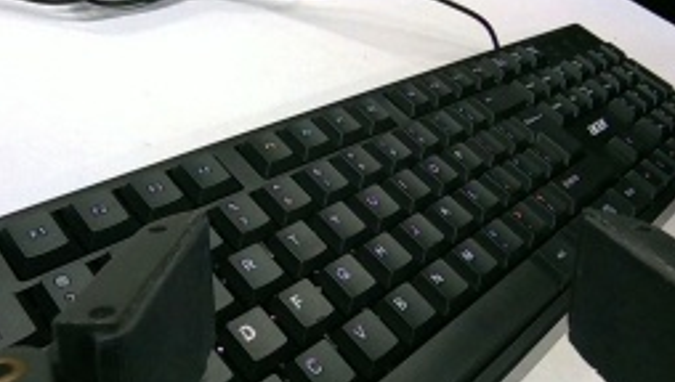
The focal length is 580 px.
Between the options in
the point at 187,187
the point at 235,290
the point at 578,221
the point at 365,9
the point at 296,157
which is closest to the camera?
the point at 235,290

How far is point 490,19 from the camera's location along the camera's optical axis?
418 millimetres

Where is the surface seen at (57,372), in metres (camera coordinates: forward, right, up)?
(0.067, -0.033, -0.021)

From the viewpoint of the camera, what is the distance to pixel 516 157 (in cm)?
26.0

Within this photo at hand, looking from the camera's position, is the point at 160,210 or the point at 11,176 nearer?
the point at 160,210

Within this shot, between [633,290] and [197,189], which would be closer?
[633,290]

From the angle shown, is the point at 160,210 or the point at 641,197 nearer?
the point at 160,210

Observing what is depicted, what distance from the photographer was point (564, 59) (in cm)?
35.6

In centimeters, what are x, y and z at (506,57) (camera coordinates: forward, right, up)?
(33.0, 9.7, 7.7)

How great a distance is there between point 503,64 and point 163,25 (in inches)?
7.23

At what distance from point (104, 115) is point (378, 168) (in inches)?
4.54

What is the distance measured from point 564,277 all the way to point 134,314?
0.183 meters

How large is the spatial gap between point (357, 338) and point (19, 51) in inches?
7.81

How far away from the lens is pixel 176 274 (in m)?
0.084

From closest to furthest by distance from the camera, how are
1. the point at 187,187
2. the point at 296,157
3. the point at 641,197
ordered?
the point at 187,187 → the point at 296,157 → the point at 641,197

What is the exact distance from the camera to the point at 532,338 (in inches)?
7.65

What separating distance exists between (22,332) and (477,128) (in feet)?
0.666

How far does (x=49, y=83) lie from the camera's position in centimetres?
24.6

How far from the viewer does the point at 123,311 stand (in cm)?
6.9

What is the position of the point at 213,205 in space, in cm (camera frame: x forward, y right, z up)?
(19.1, -4.1, -0.5)

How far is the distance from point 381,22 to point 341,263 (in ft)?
0.738

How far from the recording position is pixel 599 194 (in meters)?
0.268

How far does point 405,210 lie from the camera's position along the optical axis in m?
0.219
